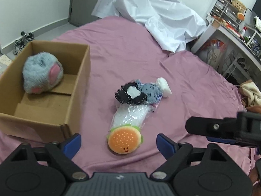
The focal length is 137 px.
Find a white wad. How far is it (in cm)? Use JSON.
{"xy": [164, 87], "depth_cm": 32.9}
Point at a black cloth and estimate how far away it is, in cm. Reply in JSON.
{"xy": [130, 95], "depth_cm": 27.5}
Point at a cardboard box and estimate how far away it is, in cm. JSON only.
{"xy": [78, 83], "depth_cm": 21.6}
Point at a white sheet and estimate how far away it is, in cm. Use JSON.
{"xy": [158, 14], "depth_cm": 65.1}
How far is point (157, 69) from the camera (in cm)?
42.9
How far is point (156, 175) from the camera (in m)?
0.060
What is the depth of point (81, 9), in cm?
126.3
